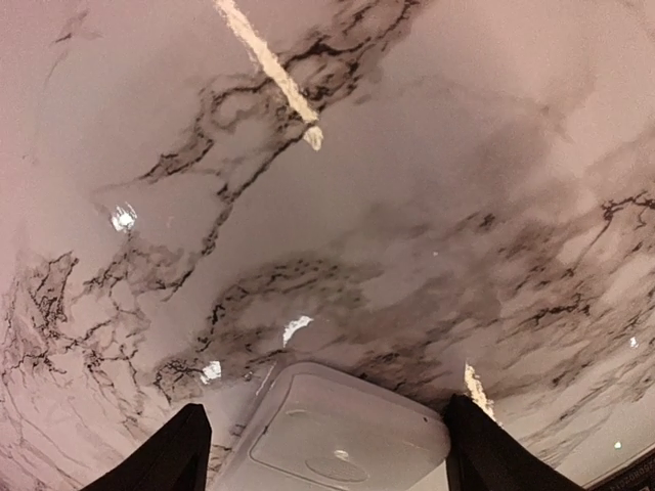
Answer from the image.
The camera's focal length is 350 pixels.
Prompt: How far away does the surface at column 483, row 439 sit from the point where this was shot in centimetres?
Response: 6.9 cm

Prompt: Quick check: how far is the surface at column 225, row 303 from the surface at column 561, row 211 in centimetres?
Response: 8.8 cm

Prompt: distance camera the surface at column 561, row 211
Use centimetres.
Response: 7.1 cm

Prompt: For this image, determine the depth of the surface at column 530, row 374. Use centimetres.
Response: 8.8 cm

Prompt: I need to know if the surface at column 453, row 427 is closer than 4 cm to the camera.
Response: no

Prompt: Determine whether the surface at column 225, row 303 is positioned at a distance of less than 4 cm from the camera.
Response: no

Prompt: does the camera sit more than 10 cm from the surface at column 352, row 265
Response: no

